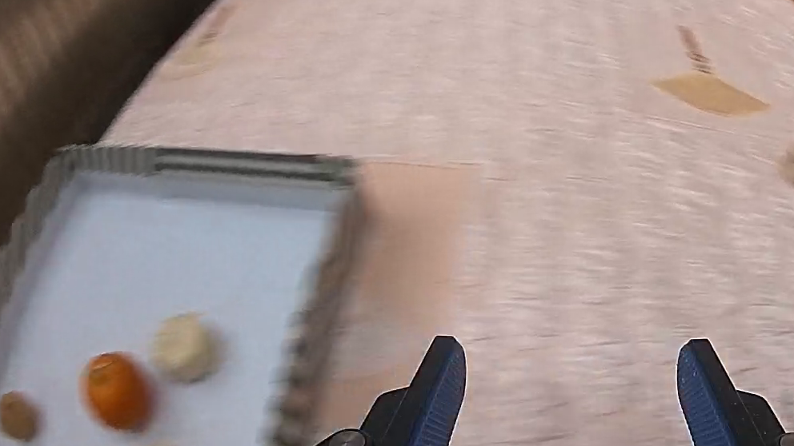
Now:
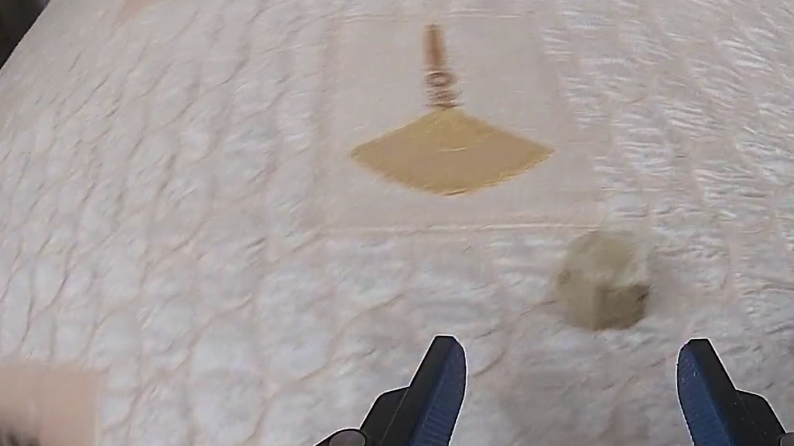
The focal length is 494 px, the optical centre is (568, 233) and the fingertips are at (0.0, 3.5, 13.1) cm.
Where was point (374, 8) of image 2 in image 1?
[638, 7]
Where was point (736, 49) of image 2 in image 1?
out of view
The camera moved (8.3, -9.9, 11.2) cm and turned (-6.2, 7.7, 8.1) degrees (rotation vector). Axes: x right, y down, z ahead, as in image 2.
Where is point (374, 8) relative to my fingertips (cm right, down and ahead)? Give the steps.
In image 1: (638, 7)
Lens distortion: too large to triangulate
Estimated depth ≈ 22.8 cm
Right of the camera ≈ -10.3 cm
Down from the camera ≈ -12.0 cm
From the fingertips = (right, down, depth) − fingertips = (-10.3, -12.0, 22.8) − (0.0, 3.5, 13.1) = (-10.3, -15.5, 9.7) cm
Between the fingers? no
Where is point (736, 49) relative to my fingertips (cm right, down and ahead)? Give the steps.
In image 1: out of view, so can't triangulate
Estimated depth ≈ 24.9 cm
Right of the camera ≈ 9.3 cm
Down from the camera ≈ -10.3 cm
From the fingertips = (right, down, depth) − fingertips = (9.3, -10.3, 24.9) − (0.0, 3.5, 13.1) = (9.3, -13.8, 11.8) cm
Between the fingers? no
